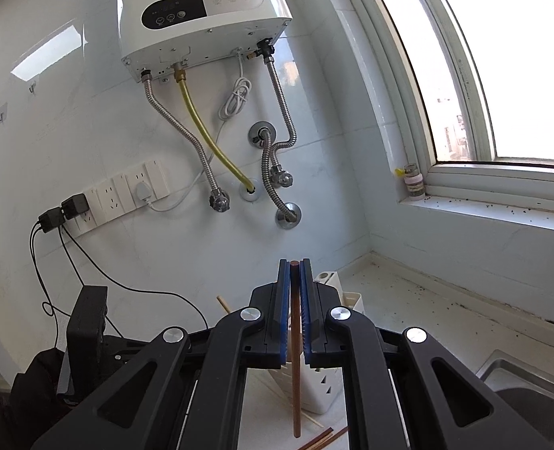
[request] Distance from camera to the surface at <123, 358>: does it exceed 30 centimeters?
[reply] no
[request] Range to the surface at <274, 296>? Report lengths in centimetres.
[reply] 9.7
[request] am i right that the surface at <467, 101> is further from camera than the surface at <342, 358>
[reply] yes
[request] Depth to the surface at <211, 347>, please. Report lengths in centimetres.
[reply] 6.7
[request] Which one is less deep in the scene, the surface at <208, 312> or the surface at <492, 154>?
[reply] surface at <492, 154>
[request] how far the surface at <274, 296> from the surface at <208, 312>
Report lengths in centimetres.
[reply] 57.0
